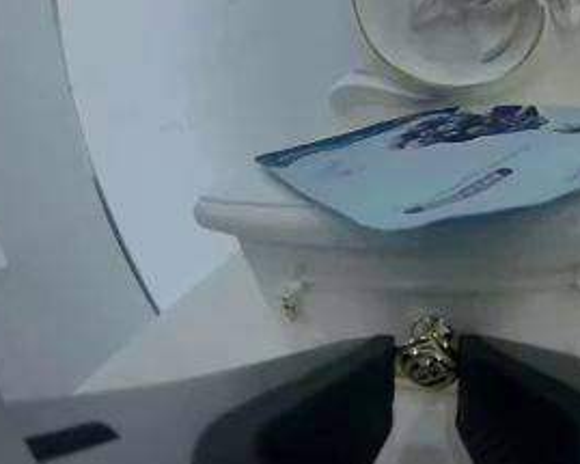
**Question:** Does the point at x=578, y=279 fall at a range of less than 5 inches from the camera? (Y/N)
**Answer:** Y

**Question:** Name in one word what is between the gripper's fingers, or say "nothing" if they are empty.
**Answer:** Knob

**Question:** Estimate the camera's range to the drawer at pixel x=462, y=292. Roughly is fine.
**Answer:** 4 inches

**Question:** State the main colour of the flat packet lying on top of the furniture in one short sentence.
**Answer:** The packet is mainly light blue.

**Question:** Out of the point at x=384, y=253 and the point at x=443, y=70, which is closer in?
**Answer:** the point at x=384, y=253

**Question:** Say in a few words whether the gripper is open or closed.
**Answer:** Closed around an object

